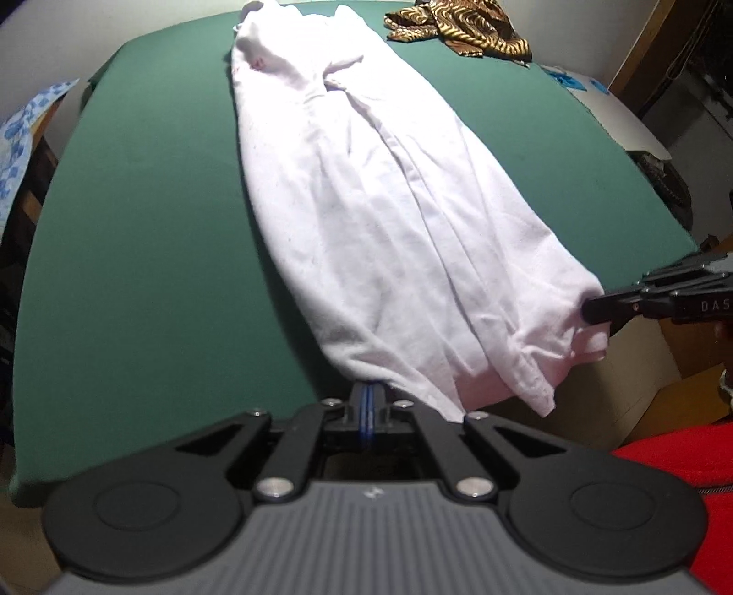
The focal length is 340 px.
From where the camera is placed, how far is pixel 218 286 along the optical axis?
215 mm

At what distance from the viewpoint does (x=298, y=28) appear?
341 millimetres

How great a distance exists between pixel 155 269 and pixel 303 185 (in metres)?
0.13

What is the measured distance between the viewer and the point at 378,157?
287 mm

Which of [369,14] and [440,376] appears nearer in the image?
[440,376]

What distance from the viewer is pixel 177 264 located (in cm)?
21.7

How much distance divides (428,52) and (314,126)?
32.0 cm

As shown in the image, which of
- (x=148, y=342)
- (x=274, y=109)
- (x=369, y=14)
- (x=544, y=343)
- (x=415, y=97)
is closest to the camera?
(x=148, y=342)

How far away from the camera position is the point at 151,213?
23.3 cm

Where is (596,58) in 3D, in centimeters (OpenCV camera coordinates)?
(86.9, -99.1, 87.9)

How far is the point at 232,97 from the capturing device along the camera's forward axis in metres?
0.31

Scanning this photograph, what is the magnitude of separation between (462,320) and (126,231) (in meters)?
0.27

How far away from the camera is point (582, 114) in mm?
445

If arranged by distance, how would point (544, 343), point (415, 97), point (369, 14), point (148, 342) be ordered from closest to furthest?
point (148, 342)
point (544, 343)
point (415, 97)
point (369, 14)

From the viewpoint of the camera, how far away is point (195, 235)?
23.0 centimetres

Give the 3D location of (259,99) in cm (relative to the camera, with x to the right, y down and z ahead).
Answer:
(-12.4, -21.7, 29.4)

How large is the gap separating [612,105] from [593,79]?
0.23m

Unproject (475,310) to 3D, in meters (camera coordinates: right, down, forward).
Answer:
(0.065, 0.002, 0.224)

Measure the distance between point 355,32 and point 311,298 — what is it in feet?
1.44

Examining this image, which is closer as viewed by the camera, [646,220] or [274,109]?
[274,109]

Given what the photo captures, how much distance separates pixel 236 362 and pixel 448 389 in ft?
0.43

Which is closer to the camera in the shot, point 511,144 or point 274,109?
point 274,109

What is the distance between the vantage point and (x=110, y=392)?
0.17 meters
